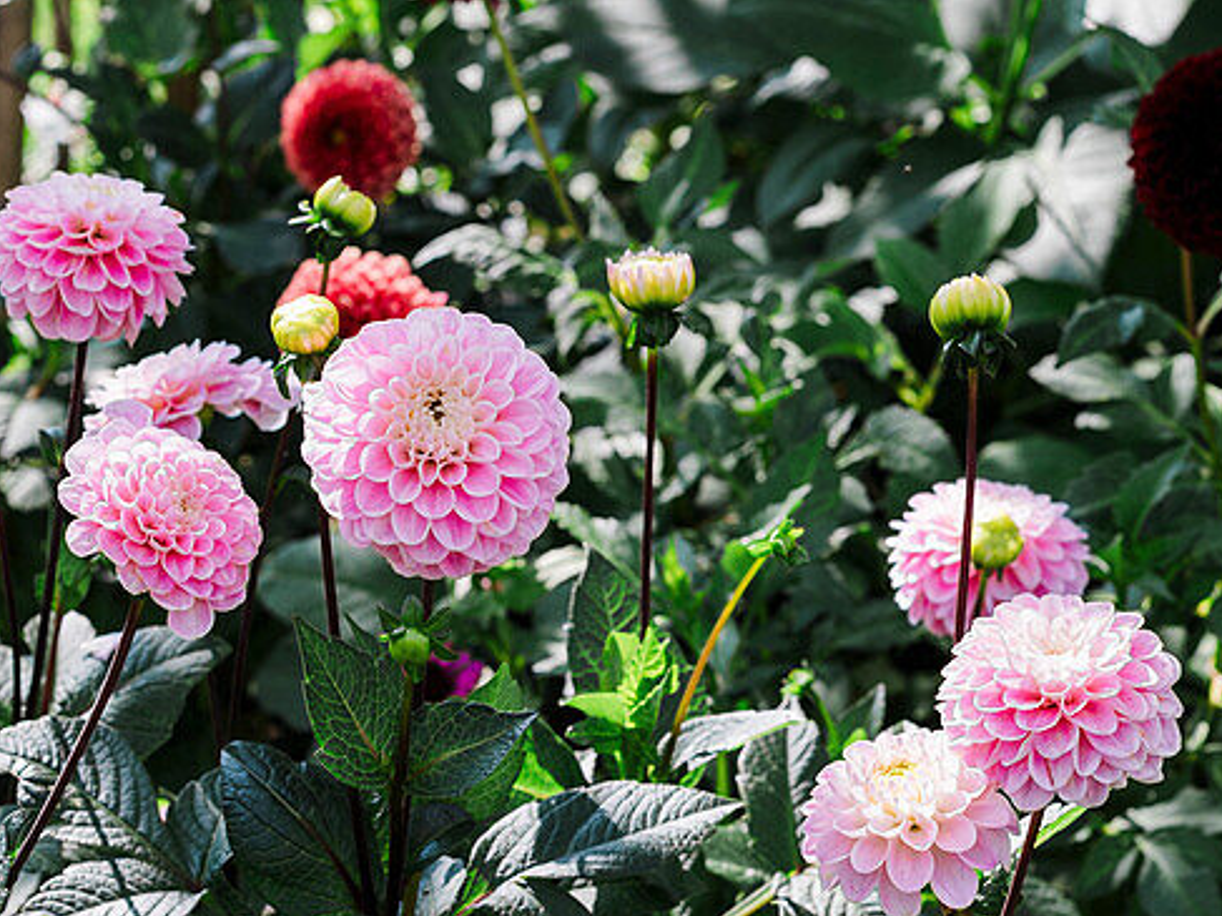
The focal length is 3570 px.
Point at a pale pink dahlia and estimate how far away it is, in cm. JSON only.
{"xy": [437, 440], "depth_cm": 121.3}
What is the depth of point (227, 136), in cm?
191.6
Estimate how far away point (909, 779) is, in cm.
118.3
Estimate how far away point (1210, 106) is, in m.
1.461
